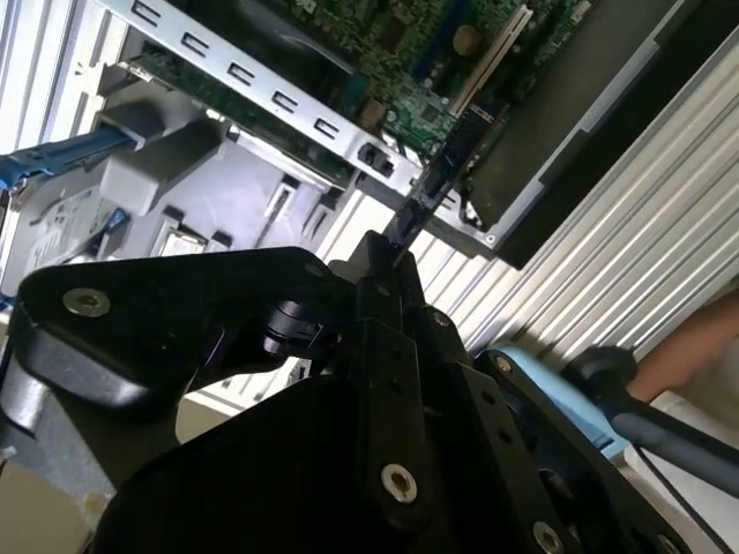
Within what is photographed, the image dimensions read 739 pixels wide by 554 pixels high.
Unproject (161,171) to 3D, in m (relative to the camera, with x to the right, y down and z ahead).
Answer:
(-0.122, -0.062, 0.267)

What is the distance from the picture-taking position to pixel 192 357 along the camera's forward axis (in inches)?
2.92

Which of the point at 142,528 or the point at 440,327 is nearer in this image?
the point at 142,528

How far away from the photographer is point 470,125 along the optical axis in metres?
0.130

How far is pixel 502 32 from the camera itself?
32.4cm

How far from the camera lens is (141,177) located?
0.253m

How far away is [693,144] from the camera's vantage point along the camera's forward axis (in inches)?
15.29

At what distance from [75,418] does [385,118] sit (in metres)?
0.332

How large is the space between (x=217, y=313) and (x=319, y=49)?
168mm

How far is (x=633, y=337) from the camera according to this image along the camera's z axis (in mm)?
486

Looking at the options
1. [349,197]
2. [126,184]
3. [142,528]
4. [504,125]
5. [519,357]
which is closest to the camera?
[142,528]

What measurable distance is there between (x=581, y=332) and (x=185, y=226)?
0.411 meters

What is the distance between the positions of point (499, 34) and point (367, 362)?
0.328m

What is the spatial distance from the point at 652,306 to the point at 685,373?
28.1 cm

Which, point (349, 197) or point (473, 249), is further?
point (349, 197)

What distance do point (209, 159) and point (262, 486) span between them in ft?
1.201

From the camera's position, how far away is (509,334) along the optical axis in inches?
18.93

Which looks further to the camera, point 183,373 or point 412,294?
point 412,294

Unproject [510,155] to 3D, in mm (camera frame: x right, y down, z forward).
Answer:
(97, -83, 311)

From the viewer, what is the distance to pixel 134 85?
1.171ft

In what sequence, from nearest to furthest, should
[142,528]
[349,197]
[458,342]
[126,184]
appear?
[142,528], [458,342], [126,184], [349,197]

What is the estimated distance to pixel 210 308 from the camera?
0.283 ft

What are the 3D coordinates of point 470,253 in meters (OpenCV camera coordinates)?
(0.063, -0.014, 0.285)
